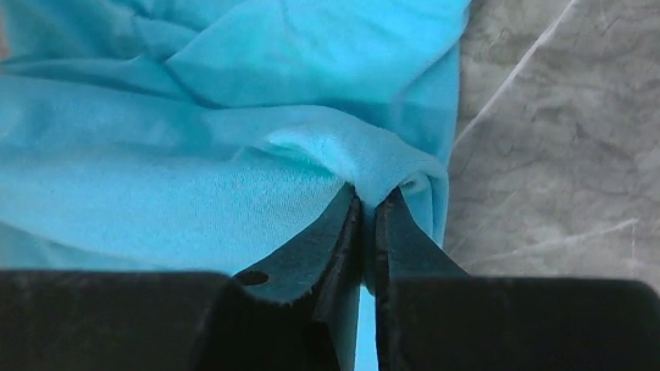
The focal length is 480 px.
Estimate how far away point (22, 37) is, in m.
0.199
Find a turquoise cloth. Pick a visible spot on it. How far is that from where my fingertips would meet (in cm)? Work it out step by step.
Where the fingertips would meet: at (371, 190), depth: about 14.9 cm
Turquoise cloth: at (182, 114), depth: about 18.0 cm
Forward = object depth - fingertip depth = 18.0 - 14.9 = 3.1 cm
Right of the fingertips: about -7.2 cm
Down from the fingertips: about -2.5 cm
Straight-line distance = sqrt(forward^2 + right^2 + down^2) = sqrt(3.1^2 + (-7.2)^2 + (-2.5)^2) = 8.2 cm
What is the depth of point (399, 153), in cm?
13.7
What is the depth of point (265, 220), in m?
0.148
